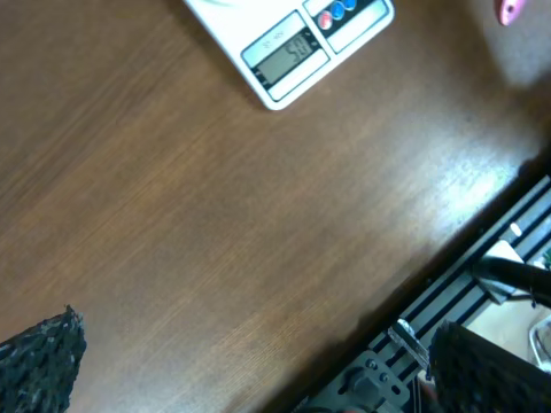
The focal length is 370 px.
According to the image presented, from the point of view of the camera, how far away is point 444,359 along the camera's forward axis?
94mm

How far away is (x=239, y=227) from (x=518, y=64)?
333 mm

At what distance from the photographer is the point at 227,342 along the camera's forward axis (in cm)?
37.0

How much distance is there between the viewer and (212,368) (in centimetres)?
37.0

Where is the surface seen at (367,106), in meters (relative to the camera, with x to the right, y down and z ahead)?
(0.092, -0.100, 0.373)

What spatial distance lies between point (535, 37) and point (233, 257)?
385 millimetres

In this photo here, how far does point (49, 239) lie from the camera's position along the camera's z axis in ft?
1.13

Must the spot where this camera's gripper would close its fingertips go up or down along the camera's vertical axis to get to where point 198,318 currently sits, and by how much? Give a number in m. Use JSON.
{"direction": "down", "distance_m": 0.077}

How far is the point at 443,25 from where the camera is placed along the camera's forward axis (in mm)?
378

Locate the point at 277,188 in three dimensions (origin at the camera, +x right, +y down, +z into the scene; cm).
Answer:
(0.1, -1.7, 36.7)

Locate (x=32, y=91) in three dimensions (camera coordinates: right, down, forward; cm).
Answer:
(-22.4, -10.7, 33.4)

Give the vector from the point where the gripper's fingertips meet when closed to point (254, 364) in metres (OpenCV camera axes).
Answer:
(-0.018, 0.126, 0.280)

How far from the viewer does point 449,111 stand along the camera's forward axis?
1.261 ft

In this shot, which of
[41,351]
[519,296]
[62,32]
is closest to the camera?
[41,351]

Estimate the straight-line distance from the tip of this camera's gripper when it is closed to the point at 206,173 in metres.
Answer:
0.28

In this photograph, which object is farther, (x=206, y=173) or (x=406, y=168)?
(x=406, y=168)

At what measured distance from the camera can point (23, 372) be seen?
0.232 ft

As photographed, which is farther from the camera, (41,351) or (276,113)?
(276,113)

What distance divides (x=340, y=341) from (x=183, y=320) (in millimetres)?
161

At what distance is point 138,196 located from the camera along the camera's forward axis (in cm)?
35.1

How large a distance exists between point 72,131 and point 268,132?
0.18 meters

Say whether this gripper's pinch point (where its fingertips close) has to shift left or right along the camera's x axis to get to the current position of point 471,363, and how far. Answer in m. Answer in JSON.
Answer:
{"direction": "right", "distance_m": 0.047}

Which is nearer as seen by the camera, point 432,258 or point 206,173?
point 206,173

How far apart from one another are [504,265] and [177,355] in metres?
0.33

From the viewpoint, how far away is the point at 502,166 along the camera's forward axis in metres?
0.40

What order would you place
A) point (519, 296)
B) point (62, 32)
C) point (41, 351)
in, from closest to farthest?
point (41, 351), point (62, 32), point (519, 296)

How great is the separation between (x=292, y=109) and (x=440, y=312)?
9.84 inches
